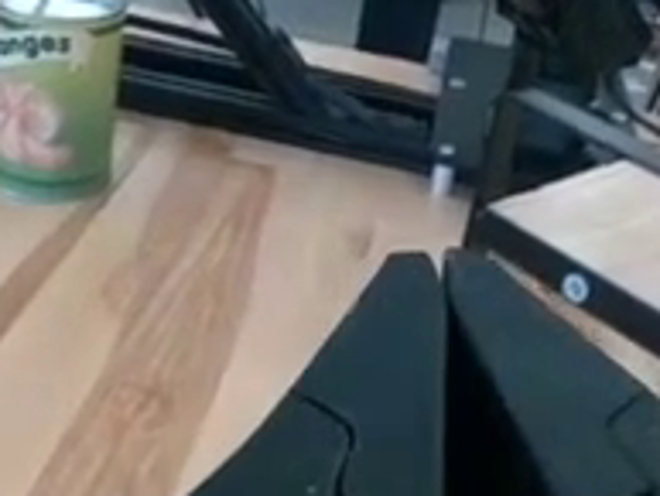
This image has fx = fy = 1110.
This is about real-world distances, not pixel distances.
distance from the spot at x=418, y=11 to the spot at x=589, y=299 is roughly 0.842 meters
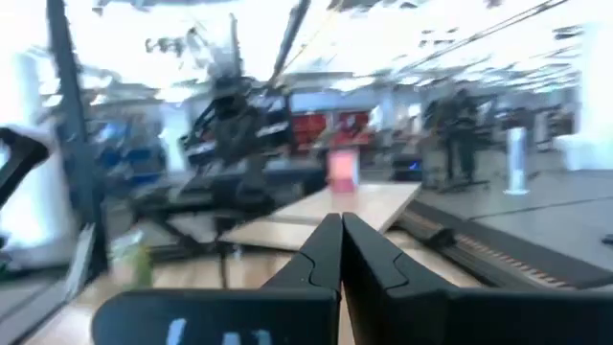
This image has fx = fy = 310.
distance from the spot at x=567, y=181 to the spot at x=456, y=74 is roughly 2.058 meters
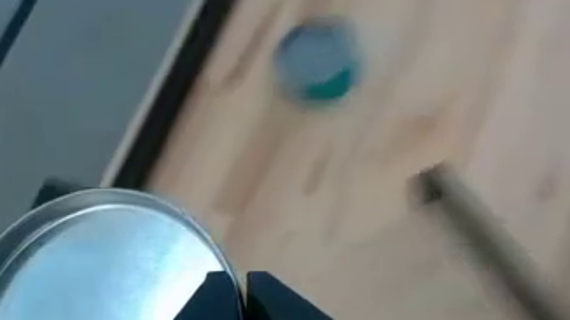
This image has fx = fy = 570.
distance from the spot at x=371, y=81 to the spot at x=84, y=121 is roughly 1.469 meters
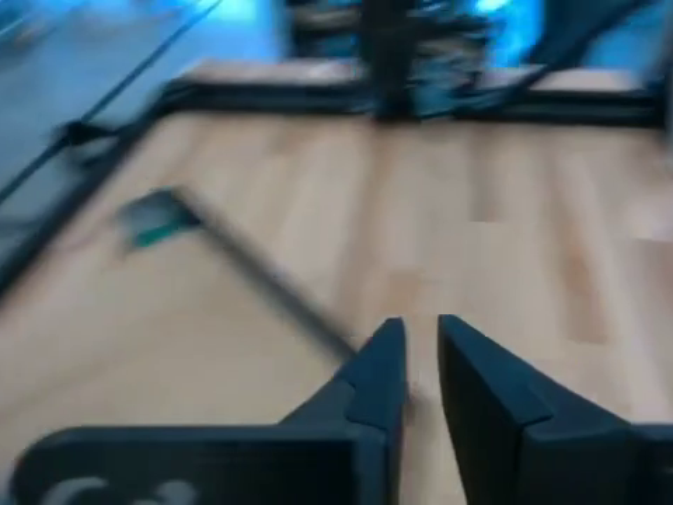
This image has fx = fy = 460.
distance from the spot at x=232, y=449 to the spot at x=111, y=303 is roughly 0.472 meters
